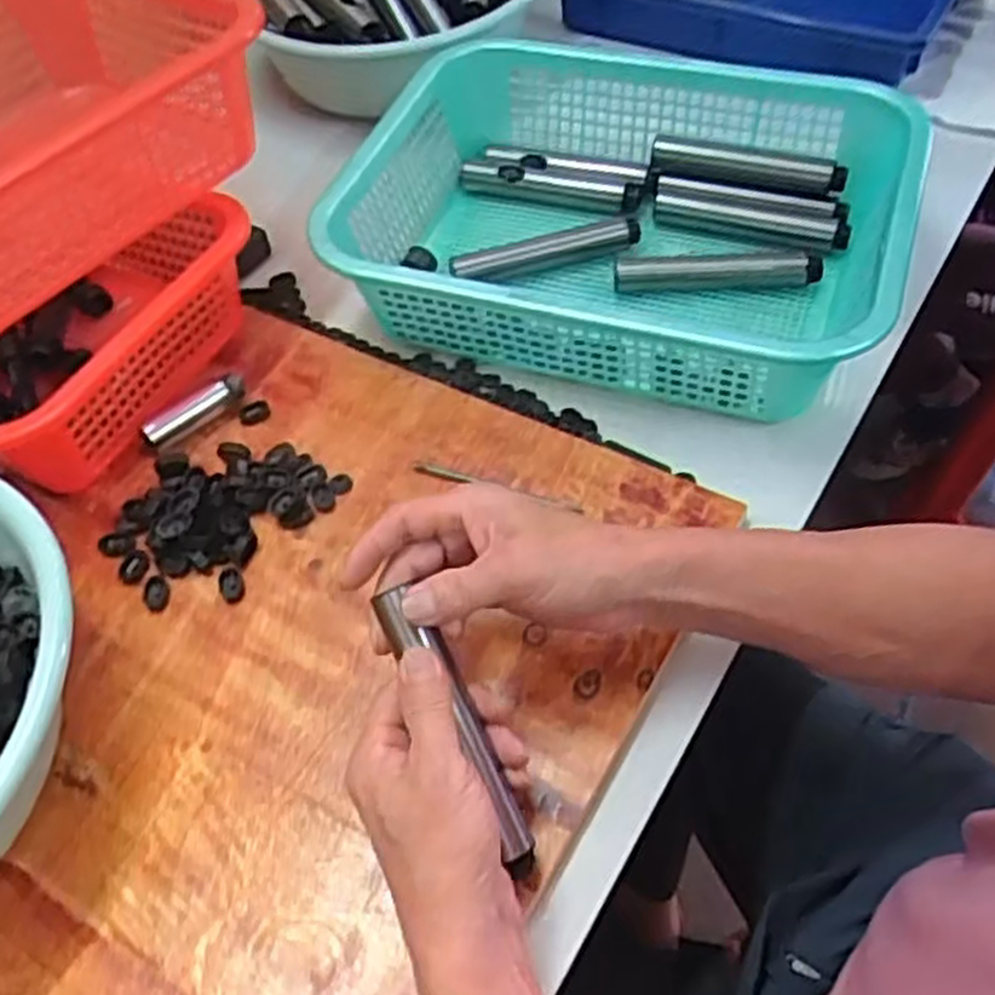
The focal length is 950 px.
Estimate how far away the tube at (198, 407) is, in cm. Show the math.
Opposite edges: (144, 442), (243, 380)
Real size ≈ 8.2 cm
Apparent size = √((243 − 144)² + (442 − 380)²) = 117 px
Distance from the camera = focal length × real size / apparent size = 950 × 8.2 / 117 = 66.6 cm
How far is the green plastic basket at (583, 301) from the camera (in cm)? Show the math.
Opposite edges: (331, 183), (904, 298)
Real size ≈ 43.4 cm
Apparent size = √((904 − 331)² + (298 − 183)²) = 584 px
Distance from the camera = focal length × real size / apparent size = 950 × 43.4 / 584 = 70.6 cm
